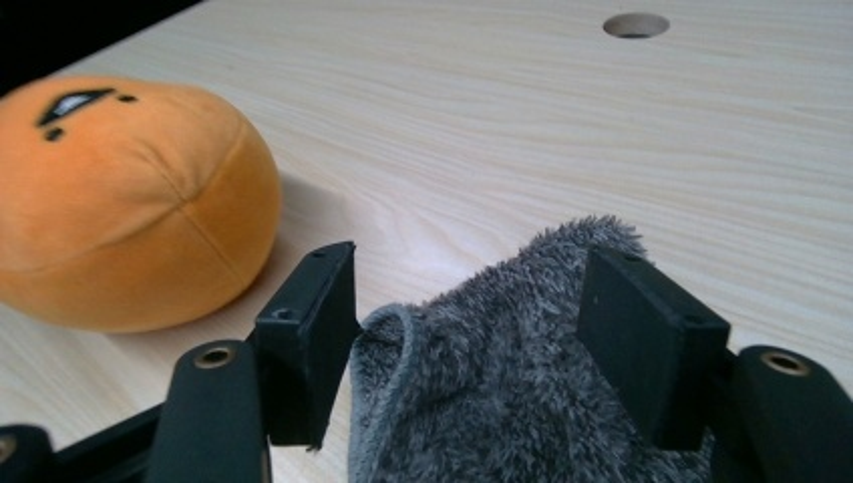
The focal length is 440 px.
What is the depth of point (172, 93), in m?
0.175
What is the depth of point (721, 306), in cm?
17.7
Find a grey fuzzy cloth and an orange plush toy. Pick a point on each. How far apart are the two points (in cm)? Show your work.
Grey fuzzy cloth: at (487, 405), depth ≈ 14.5 cm
Orange plush toy: at (139, 186), depth ≈ 15.1 cm
Gap across the image ≈ 14.1 cm
Depth gap = 15.1 - 14.5 = 0.6 cm
Distance = √(gap across the image² + depth gap²) = √(14.1² + 0.6²) = 14.1 cm
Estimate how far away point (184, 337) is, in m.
0.214
